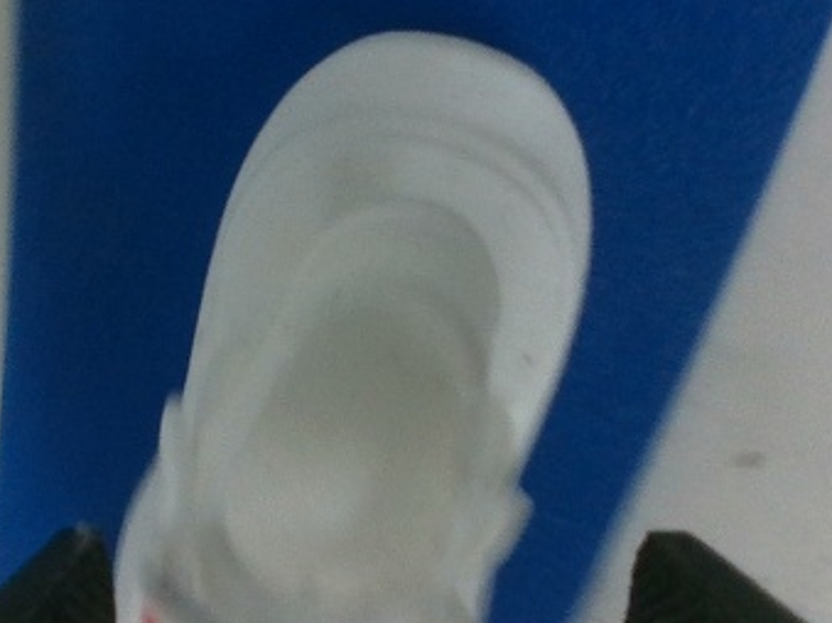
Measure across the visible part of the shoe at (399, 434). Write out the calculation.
Real span ≈ 5.3 cm
Edges: (190, 368), (520, 472)
Span in pixels = √((520 − 190)² + (472 − 368)²) = 346 px
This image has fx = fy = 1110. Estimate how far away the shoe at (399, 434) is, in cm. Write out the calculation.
Depth = focal length × real span / span in pixels = 1110 × 5.3 / 346 = 17.0 cm
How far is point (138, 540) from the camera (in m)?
0.181
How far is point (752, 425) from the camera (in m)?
0.161
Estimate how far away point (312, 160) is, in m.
0.155
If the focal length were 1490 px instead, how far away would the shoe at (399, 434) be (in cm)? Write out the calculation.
Depth = focal length × real span / span in pixels = 1490 × 5.3 / 346 = 22.8 cm
